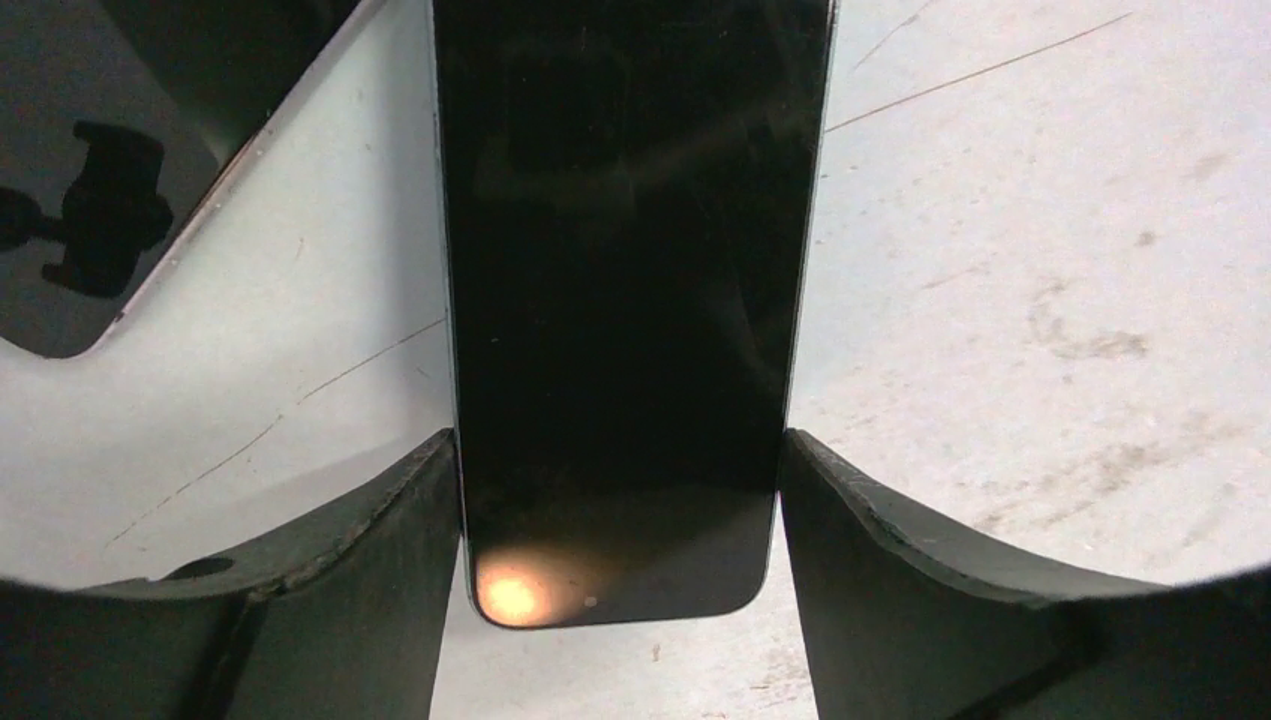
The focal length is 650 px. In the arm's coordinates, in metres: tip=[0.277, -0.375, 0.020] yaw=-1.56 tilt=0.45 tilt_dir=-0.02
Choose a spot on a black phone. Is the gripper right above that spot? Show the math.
Black phone: pixel (630, 270)
Spot straight below the gripper: (629, 438)
Error right in the picture ≈ 0.000 m
Error up in the picture ≈ 0.045 m
Picture right, in the arm's axes = (cos(yaw), sin(yaw)) = (cos(-1.56), sin(-1.56)) = (0.011, -1.000)
Picture up, in the arm's axes = (-sin(yaw), cos(yaw)) = (1.000, 0.011)
Move = error right × picture right + error up × picture up = 0.000 × (0.011, -1.000) + 0.045 × (1.000, 0.011) = (0.045, 0.000) m
New position = tip + move = (0.277, -0.375) + (0.045, 0.000) = (0.322, -0.375) m
Distance to move = √(0.045² + 0.000²) = 0.045 m
Lined up (within 0.02 m)? 0.045 ≥ 0.02, so no
